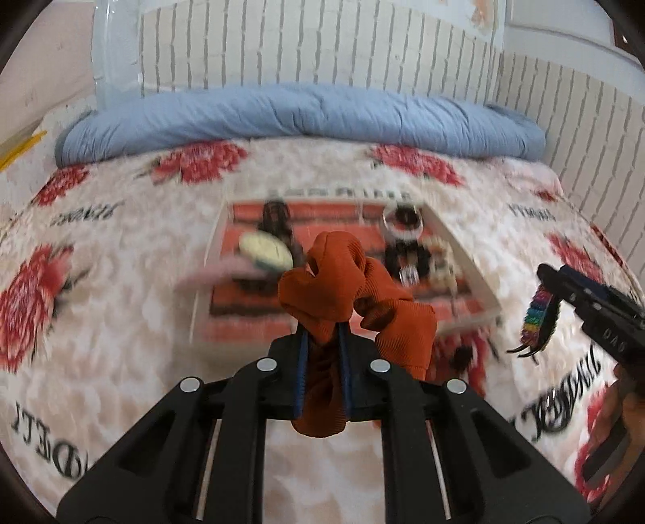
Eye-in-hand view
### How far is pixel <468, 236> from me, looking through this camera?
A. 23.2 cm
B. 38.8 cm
B.

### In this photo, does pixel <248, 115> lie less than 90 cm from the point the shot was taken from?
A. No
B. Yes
B.

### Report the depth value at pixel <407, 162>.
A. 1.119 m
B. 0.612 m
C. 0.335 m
B.

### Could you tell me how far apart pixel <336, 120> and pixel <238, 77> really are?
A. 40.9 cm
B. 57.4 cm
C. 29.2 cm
B.

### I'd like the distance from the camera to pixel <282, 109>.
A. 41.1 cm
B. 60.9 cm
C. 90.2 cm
B.

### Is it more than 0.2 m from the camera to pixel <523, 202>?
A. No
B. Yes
B.

